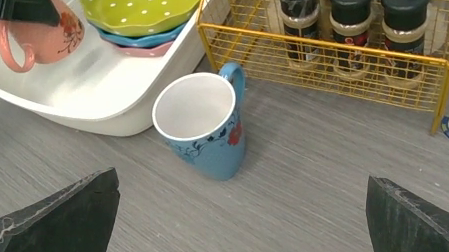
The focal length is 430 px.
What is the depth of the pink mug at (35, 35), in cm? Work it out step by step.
Physical size ~ 10.3 cm
Endpoints: (2, 59), (71, 10)
Size in the image = sqrt((71 - 2)**2 + (59 - 10)**2) = 85 px
Distance = focal length * physical size / size in the image = 430 * 10.3 / 85 = 52.1 cm
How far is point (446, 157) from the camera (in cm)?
43.9
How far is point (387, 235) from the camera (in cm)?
12.7
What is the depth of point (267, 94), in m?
0.54
